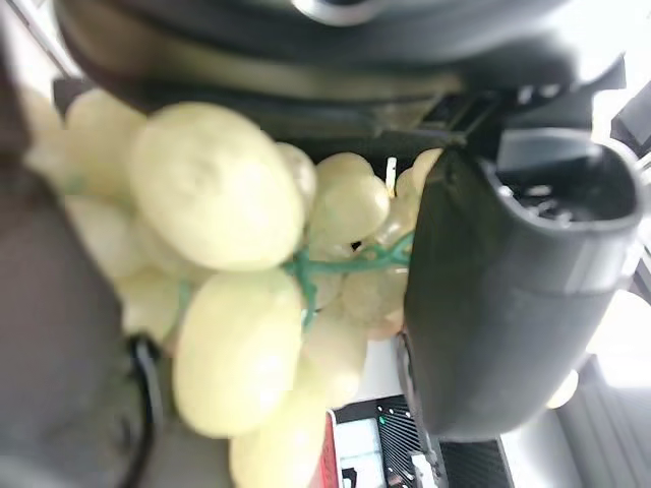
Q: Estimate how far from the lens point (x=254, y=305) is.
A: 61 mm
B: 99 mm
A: A
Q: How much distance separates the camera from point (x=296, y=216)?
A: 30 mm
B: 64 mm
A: B
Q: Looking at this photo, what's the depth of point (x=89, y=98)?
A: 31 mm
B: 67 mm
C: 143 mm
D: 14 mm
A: B
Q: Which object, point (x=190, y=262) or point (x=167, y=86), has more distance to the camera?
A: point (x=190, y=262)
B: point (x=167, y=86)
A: A
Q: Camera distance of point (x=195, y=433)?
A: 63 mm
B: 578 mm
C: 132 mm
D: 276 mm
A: A
